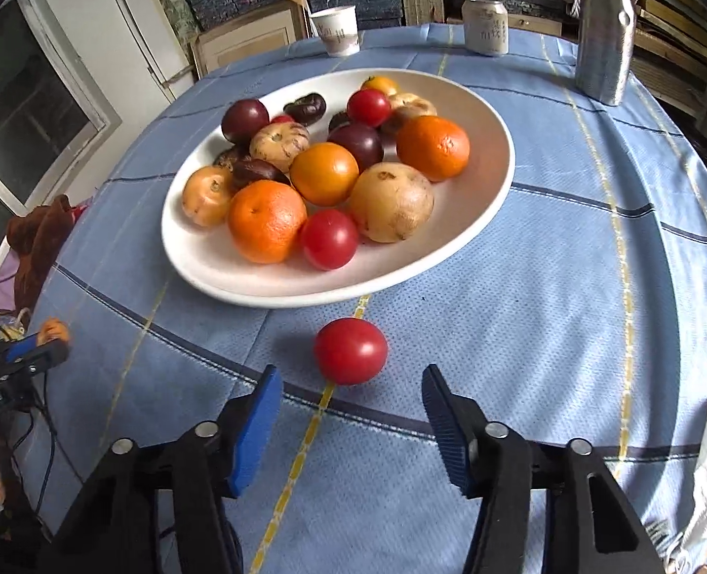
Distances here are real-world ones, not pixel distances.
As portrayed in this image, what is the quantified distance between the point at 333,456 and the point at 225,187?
18.0 centimetres

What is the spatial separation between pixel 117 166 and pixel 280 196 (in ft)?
1.538

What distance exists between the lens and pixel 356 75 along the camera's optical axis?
0.817 ft

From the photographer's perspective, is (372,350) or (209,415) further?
(209,415)

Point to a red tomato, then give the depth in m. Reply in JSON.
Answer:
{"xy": [350, 350], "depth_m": 0.127}

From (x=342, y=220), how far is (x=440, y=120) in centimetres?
9.1

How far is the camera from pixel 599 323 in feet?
0.413

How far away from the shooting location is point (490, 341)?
0.456ft

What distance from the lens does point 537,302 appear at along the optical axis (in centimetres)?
14.1

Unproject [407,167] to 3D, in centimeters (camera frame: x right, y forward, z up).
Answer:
(2.8, 15.0, 6.3)

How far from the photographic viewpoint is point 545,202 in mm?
171

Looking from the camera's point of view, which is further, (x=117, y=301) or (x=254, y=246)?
(x=117, y=301)

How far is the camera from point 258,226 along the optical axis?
0.150 m

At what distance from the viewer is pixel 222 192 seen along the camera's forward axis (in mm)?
188

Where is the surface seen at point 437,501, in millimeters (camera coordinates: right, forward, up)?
(38, 108, -96)

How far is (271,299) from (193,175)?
123 mm

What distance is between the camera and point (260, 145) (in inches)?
7.89

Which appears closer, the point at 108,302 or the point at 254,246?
the point at 254,246
